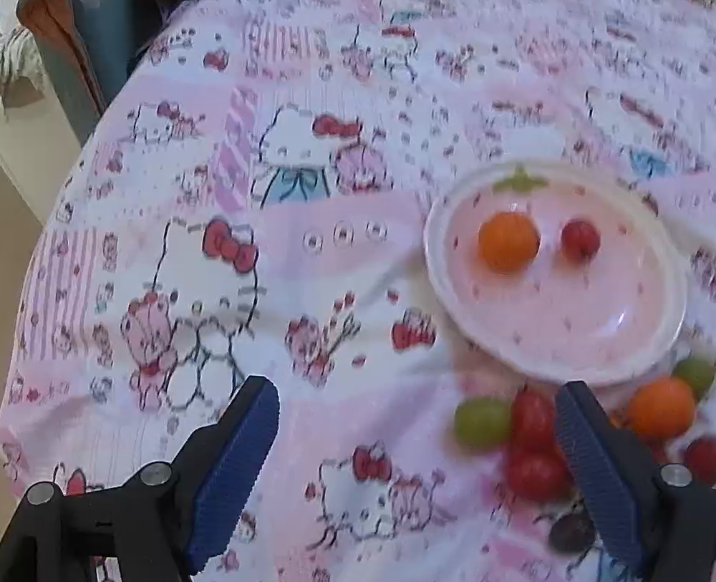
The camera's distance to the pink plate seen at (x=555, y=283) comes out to 295 mm.
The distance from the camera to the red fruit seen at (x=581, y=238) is 286 mm.
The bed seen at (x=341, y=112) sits 381 mm from the camera.
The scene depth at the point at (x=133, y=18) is 417 mm.
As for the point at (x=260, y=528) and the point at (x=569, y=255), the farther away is the point at (x=569, y=255).
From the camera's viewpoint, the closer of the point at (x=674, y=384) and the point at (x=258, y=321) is the point at (x=674, y=384).
